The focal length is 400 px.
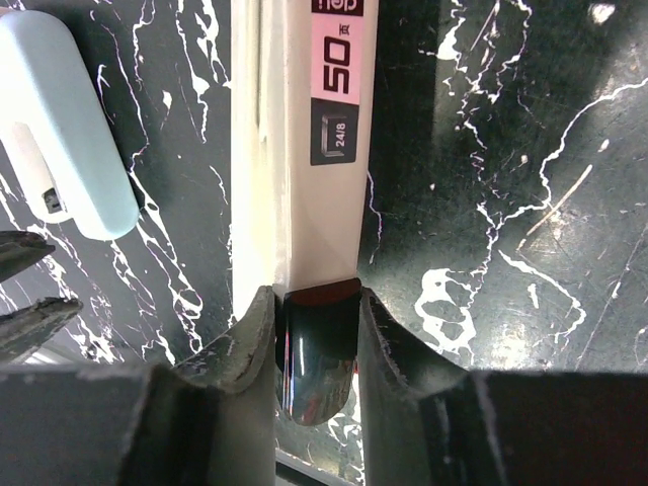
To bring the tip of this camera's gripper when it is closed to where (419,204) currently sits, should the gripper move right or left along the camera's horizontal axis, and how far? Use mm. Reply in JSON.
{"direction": "right", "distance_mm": 35}

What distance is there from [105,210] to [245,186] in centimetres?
10.9

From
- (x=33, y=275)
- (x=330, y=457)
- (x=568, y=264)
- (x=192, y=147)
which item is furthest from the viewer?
(x=33, y=275)

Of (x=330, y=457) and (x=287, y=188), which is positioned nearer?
(x=287, y=188)

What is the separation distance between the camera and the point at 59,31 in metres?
0.17

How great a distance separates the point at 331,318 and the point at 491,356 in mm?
86

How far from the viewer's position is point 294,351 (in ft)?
0.28

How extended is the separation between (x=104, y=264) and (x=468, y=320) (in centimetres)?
23.9

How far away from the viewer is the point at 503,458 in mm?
30

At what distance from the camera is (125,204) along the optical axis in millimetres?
209

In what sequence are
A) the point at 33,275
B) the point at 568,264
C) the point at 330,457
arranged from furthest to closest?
the point at 33,275 → the point at 330,457 → the point at 568,264

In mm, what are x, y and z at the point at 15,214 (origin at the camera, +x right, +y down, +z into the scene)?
(-232, -25, 291)

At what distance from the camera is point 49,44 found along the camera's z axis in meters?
0.16

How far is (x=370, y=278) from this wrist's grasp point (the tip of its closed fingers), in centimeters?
3.2

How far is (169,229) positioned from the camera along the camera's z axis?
0.716ft

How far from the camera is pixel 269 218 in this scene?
12.5cm

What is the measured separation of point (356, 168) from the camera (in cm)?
11.0

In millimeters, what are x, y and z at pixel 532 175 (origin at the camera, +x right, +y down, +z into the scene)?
(64, -22, 123)

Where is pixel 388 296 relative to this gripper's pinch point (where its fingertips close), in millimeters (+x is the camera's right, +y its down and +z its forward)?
(28, 2, 25)

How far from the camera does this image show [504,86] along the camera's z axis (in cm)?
11.3

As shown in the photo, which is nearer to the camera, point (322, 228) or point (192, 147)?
point (322, 228)

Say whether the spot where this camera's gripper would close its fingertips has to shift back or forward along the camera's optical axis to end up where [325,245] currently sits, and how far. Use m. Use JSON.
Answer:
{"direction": "back", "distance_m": 0.033}

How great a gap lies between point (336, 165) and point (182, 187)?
4.55 inches

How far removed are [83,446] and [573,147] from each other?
130 millimetres

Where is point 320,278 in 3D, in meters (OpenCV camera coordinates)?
(-0.002, 0.010, 0.120)

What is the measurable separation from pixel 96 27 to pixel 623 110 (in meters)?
0.20
